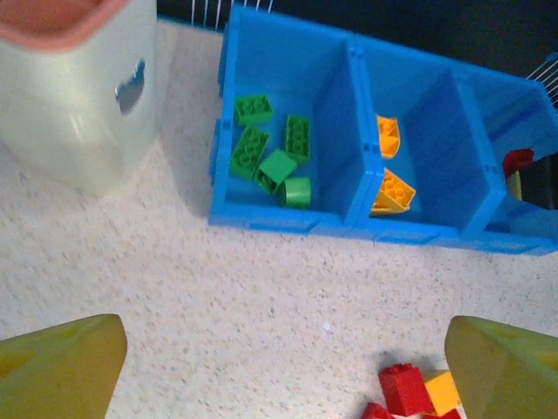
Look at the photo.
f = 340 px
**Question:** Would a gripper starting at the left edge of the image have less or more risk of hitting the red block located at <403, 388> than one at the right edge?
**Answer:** less

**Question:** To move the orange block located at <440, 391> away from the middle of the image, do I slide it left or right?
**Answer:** right

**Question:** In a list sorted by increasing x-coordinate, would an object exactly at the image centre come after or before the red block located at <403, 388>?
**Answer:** before

